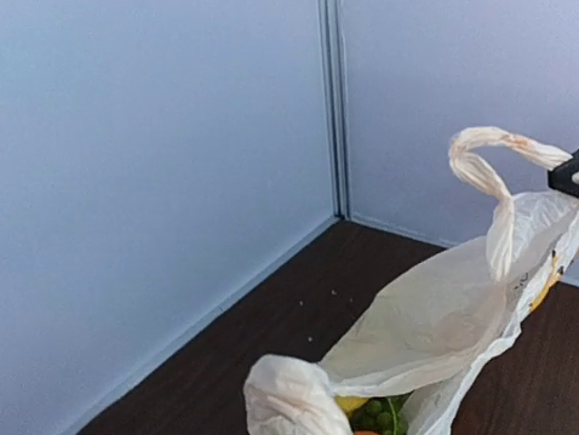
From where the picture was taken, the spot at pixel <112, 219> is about 20.3 inches away.
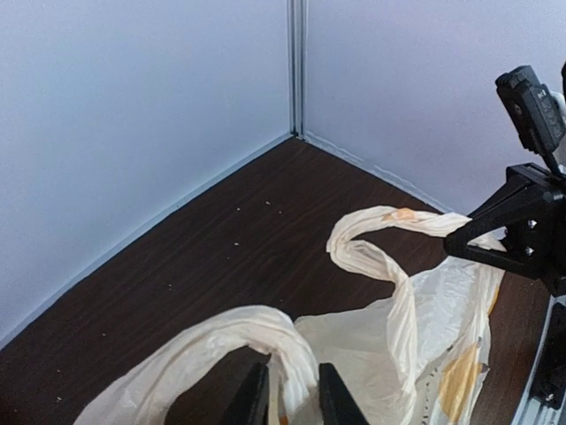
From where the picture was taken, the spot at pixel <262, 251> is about 19.9 inches away.
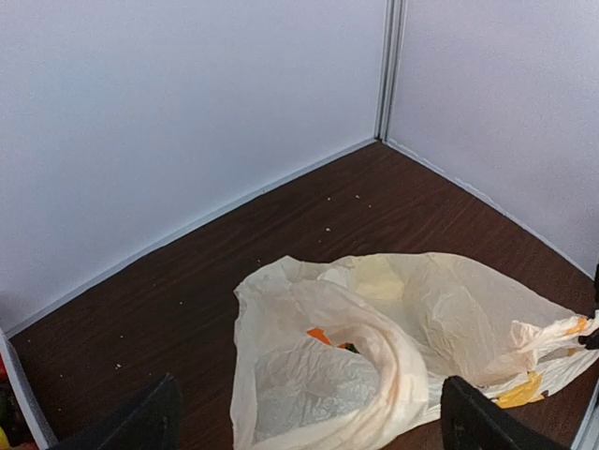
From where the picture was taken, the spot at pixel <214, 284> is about 18.9 inches away.
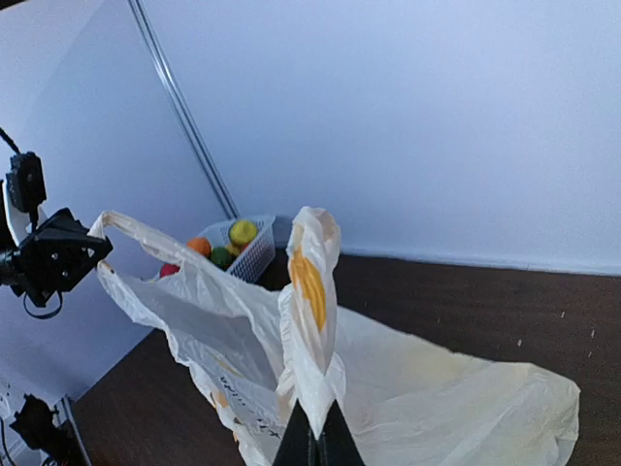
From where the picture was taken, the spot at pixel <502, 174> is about 18.1 inches away.
